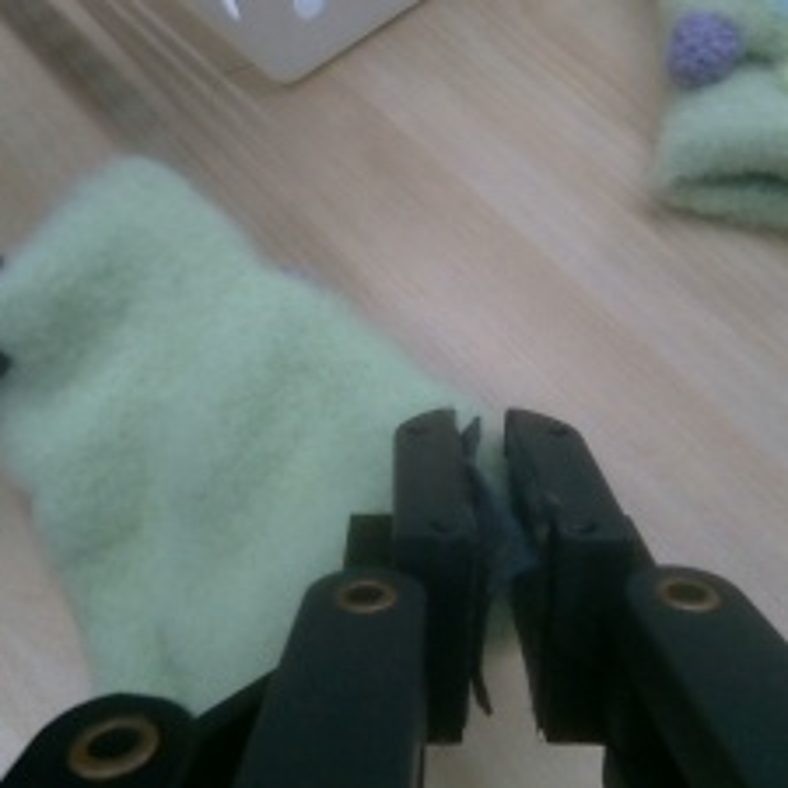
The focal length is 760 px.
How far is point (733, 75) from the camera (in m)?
0.170
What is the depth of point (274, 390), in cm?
10.2
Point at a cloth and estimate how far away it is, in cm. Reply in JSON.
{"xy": [201, 401], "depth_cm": 10.8}
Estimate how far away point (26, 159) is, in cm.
20.4
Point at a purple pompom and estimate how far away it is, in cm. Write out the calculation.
Position in the image: (705, 50)
Edges: (670, 49), (744, 49)
Apparent size = 744 − 670 = 74 px
Actual size ≈ 1.6 cm
Depth = focal length × actual size / apparent size = 760 × 1.6 / 74 = 16.4 cm
